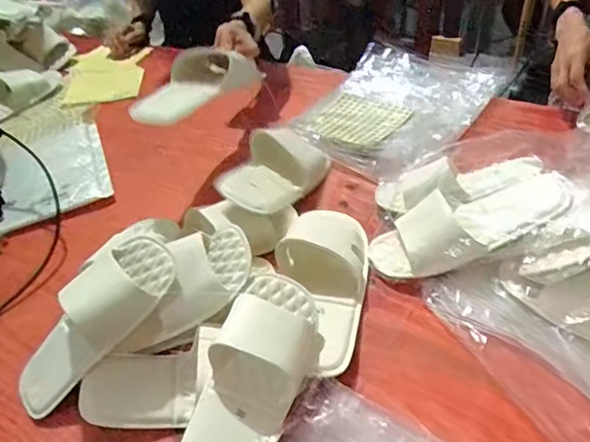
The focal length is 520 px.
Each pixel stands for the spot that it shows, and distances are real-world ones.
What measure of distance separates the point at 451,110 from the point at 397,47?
0.203m

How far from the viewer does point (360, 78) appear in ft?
3.446

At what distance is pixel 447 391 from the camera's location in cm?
55.1

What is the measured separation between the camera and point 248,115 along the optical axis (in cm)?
101.9

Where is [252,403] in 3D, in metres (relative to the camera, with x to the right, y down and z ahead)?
(-0.042, 0.181, 0.514)

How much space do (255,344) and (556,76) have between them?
2.338 ft

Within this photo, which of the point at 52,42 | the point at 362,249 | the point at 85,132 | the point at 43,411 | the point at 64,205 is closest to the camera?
the point at 43,411

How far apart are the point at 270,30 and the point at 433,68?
0.520 metres

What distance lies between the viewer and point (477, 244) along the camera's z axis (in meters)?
0.637

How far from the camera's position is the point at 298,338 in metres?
0.557

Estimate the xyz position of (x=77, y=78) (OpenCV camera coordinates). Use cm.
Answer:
(-51.4, -33.5, 122.0)

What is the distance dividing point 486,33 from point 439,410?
2.334 meters

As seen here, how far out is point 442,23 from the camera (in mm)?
2095

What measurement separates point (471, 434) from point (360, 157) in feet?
1.521

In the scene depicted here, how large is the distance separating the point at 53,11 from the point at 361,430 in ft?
4.820

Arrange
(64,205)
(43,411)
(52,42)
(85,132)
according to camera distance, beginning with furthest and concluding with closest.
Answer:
(52,42), (85,132), (64,205), (43,411)

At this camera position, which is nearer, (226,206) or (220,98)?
(226,206)

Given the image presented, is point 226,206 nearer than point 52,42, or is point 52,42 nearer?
point 226,206

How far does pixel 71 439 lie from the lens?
1.793 ft

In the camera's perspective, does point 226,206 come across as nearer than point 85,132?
Yes

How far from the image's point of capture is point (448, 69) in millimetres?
1016

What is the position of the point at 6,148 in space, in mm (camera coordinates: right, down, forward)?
(-511, -129, 914)

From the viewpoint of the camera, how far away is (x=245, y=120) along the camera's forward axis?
1.015 m
